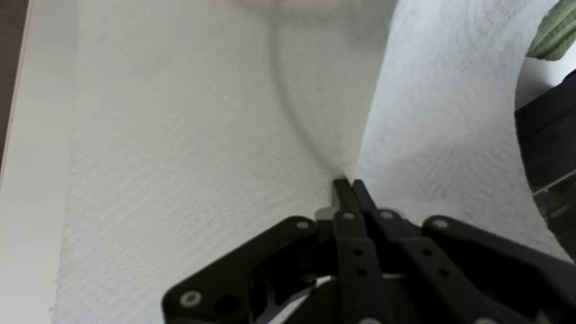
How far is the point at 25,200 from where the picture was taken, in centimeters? 26.3 cm
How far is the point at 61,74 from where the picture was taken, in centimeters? 21.9 cm
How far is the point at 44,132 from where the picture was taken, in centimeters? 23.7 cm
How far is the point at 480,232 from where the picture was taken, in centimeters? 11.6 cm
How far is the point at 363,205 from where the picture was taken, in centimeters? 14.0 cm
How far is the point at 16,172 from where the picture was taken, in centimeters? 24.9 cm
